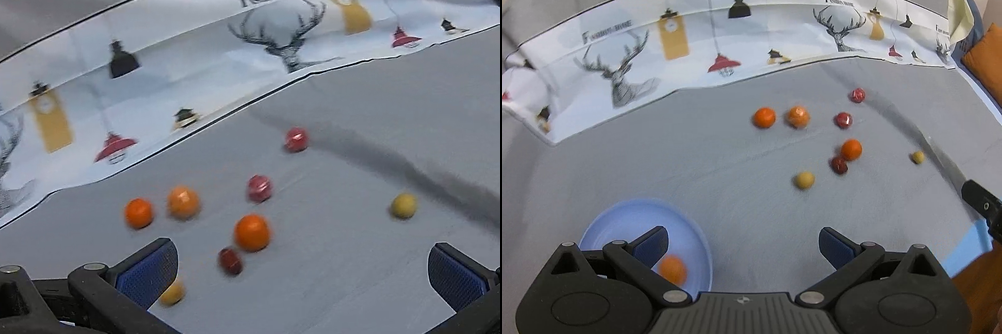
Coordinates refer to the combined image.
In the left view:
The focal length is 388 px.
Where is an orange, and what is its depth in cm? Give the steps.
Pixel: (250, 231)
Endpoints: (244, 216), (258, 250)
Size in pixels = √((258 − 244)² + (250 − 216)²) = 37 px
Real size ≈ 3.8 cm
Depth = focal length × real size / size in pixels = 388 × 3.8 / 37 = 39.8 cm
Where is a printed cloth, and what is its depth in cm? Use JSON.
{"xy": [49, 117], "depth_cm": 58.4}
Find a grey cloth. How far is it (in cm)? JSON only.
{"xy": [488, 117], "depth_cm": 51.0}
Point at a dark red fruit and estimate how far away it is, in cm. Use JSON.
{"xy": [230, 260], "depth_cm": 37.3}
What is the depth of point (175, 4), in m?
0.61
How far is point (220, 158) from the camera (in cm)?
53.9
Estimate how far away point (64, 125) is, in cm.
59.6
